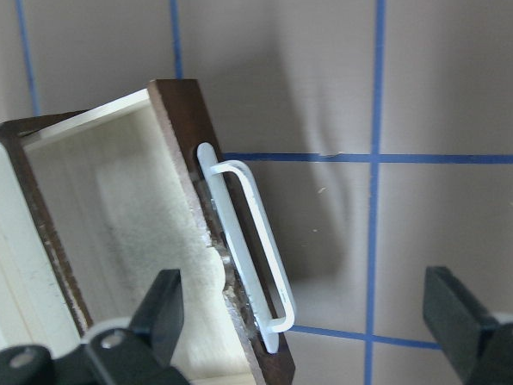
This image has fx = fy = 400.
Which way and how far, horizontally and vertically, to line the fingers up with the handle at (213, 169)? In the plane normal to the approach direction, the tool must move to align with the handle at (213, 169) by 0.066 m left and 0.007 m up.
How far is the handle at (213, 169) in front of your fingers, counting only the gripper's forward direction? Depth-wise, along the approach, the handle at (213, 169) lies in front of the fingers by 0.185 m.
